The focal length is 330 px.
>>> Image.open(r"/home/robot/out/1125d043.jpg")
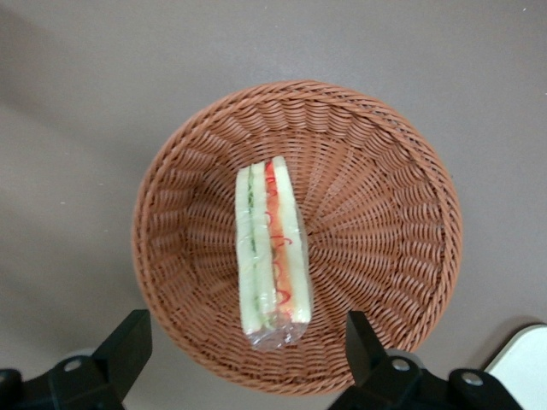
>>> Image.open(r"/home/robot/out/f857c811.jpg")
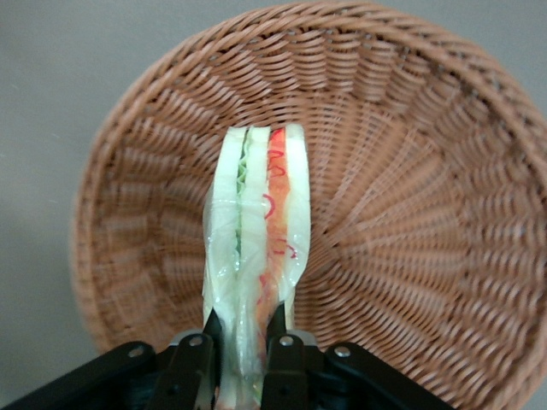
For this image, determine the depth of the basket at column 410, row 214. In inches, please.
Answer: About 9 inches.
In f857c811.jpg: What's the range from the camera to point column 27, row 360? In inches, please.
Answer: About 11 inches.
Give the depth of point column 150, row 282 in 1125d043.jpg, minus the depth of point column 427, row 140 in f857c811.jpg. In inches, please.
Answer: 4 inches.
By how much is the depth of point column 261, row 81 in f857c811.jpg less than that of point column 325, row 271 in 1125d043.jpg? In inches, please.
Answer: 5 inches.
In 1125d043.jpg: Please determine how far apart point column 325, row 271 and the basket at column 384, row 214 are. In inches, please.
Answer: About 3 inches.
